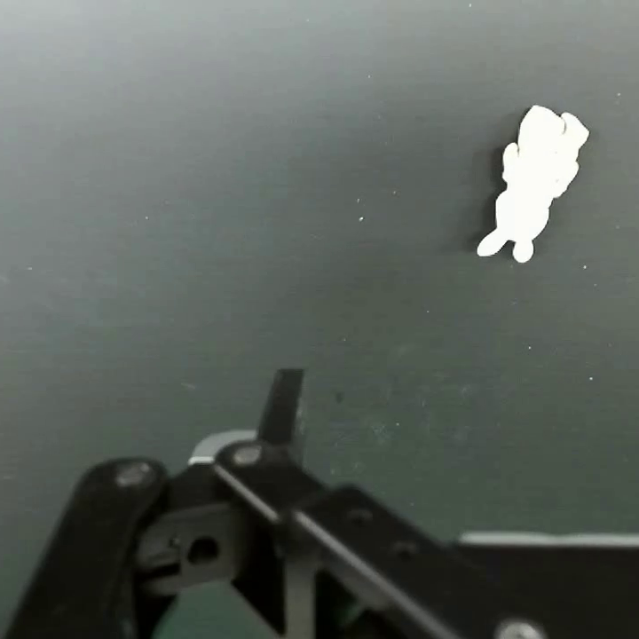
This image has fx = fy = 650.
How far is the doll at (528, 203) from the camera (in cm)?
40.3
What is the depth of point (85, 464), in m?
0.552
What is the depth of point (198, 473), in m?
0.115
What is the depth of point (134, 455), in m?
0.546
